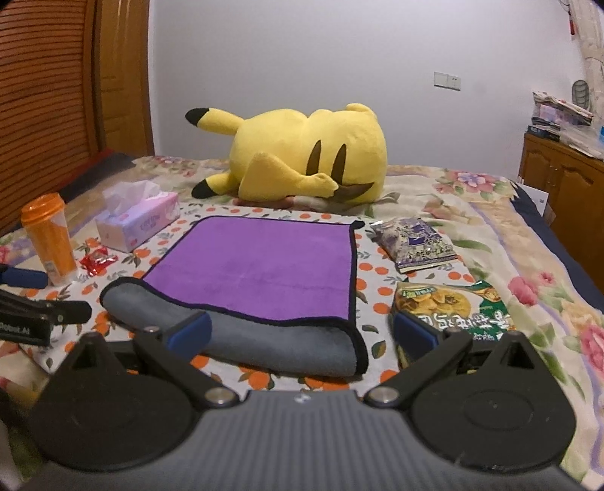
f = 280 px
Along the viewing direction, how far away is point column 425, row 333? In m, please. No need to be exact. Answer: 0.09 m
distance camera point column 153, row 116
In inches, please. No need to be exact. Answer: 66 in
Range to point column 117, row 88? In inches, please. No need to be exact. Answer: 50 in
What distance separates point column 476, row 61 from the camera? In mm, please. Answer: 1147 mm
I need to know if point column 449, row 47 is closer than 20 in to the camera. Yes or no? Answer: No
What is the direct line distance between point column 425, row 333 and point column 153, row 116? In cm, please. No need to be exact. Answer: 218 cm
